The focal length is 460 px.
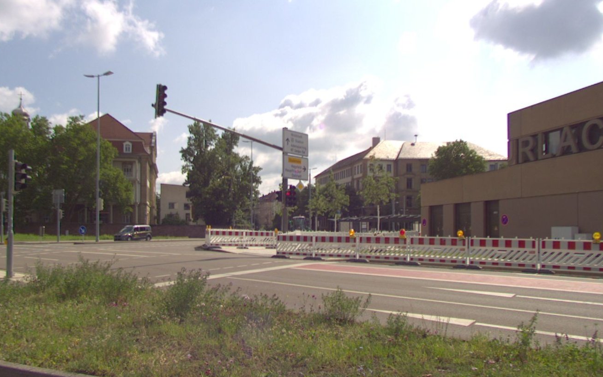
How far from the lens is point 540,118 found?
81.1 ft

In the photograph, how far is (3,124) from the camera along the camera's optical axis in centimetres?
6845

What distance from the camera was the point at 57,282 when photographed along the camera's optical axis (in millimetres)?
9136

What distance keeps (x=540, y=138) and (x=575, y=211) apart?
417 centimetres

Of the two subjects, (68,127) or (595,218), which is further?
(68,127)

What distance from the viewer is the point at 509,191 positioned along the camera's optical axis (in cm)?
2658

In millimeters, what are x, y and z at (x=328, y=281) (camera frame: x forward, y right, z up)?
(11846, 687, -2337)

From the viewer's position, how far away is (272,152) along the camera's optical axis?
22493 mm

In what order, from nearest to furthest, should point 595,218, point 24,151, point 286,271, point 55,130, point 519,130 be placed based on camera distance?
point 286,271 < point 595,218 < point 519,130 < point 24,151 < point 55,130

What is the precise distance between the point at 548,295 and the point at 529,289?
2.21ft

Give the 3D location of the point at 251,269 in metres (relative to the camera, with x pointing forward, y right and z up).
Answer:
(14.78, -1.66, -2.55)

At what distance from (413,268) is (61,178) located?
2490 inches

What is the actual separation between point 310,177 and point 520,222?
12.0 m

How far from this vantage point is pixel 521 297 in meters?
9.50

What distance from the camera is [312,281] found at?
1186cm

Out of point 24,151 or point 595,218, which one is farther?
point 24,151

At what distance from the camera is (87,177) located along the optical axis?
68004 mm

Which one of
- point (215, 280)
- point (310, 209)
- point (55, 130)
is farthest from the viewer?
point (55, 130)

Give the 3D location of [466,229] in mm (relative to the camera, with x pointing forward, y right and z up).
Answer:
(30746, 10600, -2619)

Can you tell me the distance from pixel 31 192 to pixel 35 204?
194cm

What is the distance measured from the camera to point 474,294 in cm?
979

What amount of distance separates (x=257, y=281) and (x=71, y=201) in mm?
67313

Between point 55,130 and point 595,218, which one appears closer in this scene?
point 595,218
